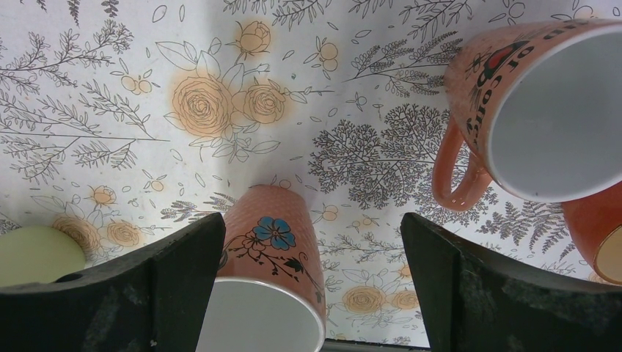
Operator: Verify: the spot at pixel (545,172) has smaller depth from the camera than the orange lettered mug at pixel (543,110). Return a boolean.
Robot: True
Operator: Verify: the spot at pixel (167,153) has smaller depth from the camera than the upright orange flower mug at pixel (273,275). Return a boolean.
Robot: False
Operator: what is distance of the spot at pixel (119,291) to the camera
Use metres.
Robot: I'd say 0.071 m.
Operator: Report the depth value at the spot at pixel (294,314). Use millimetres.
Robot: Looks like 159 mm.
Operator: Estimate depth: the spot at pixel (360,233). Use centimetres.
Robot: Approximately 25.8 cm.
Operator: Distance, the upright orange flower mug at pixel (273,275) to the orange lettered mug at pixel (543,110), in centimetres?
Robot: The distance is about 16.4 cm.
